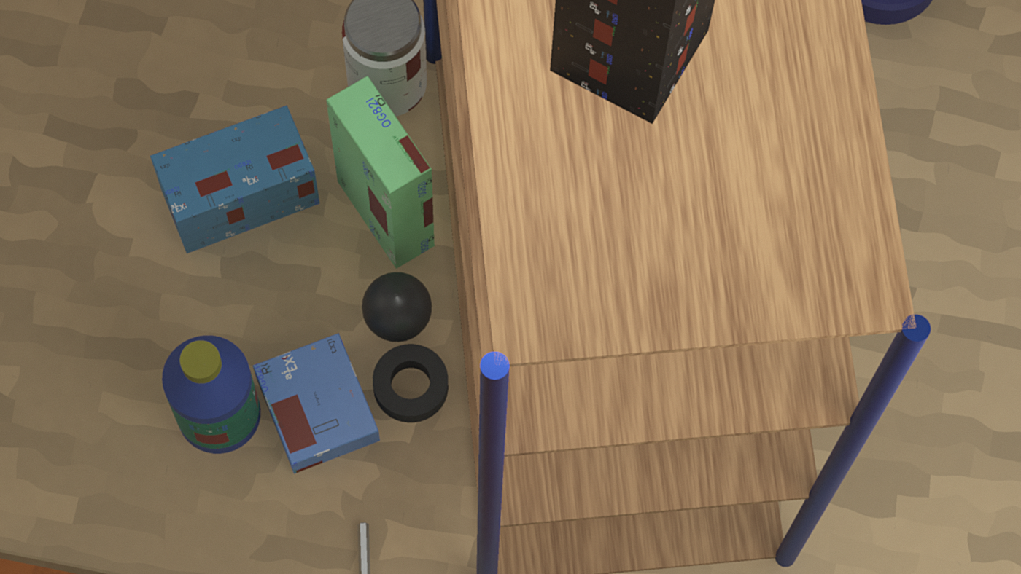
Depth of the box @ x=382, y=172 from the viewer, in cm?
174 cm
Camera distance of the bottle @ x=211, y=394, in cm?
173 cm
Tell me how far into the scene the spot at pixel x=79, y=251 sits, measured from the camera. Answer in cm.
189 cm
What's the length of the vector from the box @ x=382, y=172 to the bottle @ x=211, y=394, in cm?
21 cm
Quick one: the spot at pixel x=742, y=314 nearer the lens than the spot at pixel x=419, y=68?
Yes
